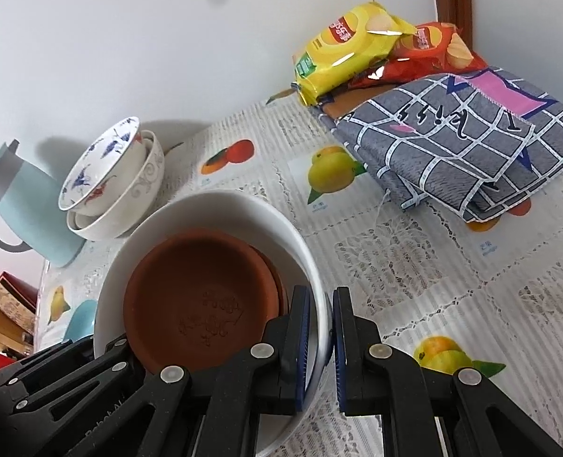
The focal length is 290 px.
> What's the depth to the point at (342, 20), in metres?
It's roughly 0.320 m from the lens.
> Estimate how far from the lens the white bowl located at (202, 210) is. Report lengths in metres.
Roughly 0.140 m.
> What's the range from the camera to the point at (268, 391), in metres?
Maybe 0.069 m.
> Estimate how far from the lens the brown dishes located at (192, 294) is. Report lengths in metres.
The depth is 0.133 m.
